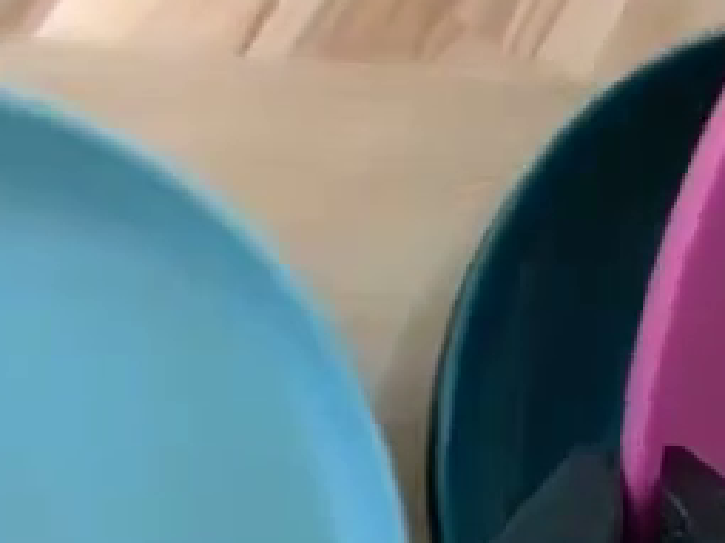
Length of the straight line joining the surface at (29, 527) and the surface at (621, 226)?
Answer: 12.9 centimeters.
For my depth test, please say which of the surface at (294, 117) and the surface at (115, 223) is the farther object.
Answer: The surface at (294, 117).
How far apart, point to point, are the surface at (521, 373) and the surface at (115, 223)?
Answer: 8.0 centimeters.
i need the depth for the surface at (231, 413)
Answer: 17.4 centimeters.
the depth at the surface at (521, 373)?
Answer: 18.1 centimeters.
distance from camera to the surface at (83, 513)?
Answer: 17.6 centimeters.
